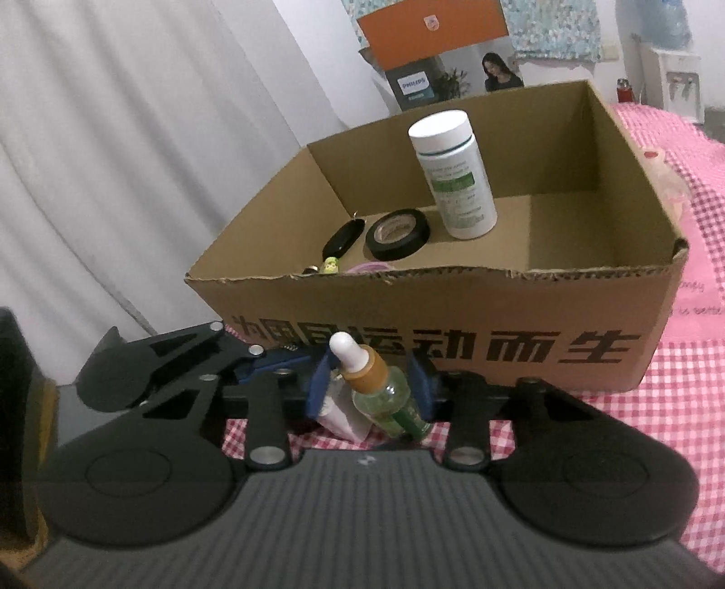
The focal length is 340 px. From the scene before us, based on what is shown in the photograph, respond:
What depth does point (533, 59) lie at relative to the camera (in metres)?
1.22

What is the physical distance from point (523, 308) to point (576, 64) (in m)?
1.69

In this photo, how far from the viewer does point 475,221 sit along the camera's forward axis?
0.28 meters

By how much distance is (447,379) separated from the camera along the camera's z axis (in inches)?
3.83

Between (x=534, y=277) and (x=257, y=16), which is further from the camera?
(x=257, y=16)

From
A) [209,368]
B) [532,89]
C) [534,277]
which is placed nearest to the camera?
[534,277]

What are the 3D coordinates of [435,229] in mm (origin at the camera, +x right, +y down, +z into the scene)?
(63, -51, 332)

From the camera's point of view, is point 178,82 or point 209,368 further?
point 178,82

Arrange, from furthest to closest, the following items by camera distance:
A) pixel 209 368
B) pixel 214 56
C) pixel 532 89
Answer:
pixel 214 56 > pixel 532 89 > pixel 209 368

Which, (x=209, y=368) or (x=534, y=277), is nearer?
(x=534, y=277)

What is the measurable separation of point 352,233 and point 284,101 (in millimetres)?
1260

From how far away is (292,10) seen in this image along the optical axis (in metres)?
1.06

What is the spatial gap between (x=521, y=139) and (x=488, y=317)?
0.21m

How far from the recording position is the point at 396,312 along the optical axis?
158mm

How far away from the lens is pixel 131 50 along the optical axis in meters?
0.76

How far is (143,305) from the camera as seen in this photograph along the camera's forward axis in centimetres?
94.2

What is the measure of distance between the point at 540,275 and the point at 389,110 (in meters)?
1.82

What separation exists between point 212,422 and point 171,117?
1286 millimetres

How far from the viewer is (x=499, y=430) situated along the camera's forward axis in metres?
0.17

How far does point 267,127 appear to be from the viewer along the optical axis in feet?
4.32

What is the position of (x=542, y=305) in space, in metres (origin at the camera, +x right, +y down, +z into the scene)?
(0.064, 0.009, 0.116)

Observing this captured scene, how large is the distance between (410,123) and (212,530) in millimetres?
329

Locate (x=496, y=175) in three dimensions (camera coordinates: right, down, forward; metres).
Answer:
(0.120, -0.102, 0.303)
